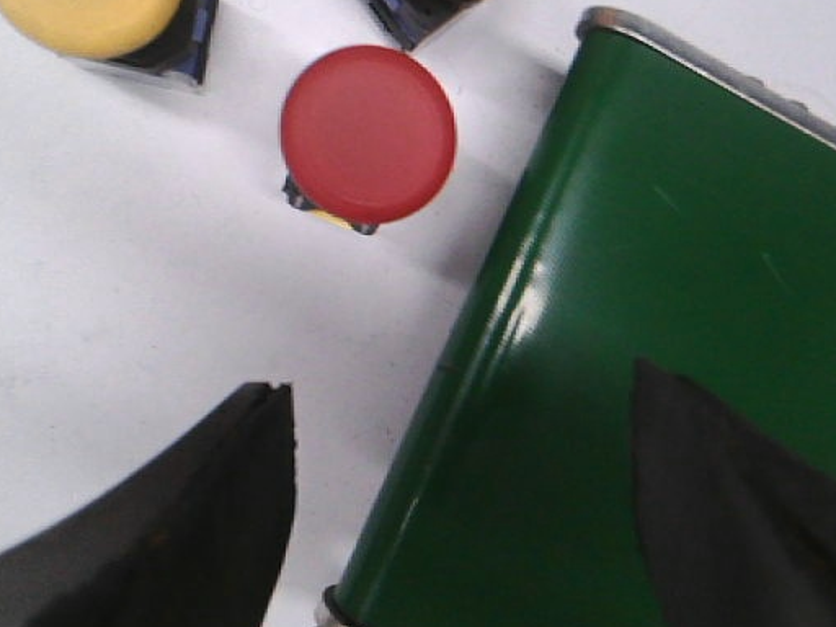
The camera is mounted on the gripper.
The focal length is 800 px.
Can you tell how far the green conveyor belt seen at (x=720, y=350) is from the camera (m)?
0.199

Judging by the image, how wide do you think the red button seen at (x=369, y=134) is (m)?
0.038

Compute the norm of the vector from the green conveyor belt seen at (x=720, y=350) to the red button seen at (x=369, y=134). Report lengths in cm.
10.1

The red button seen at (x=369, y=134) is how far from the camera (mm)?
173

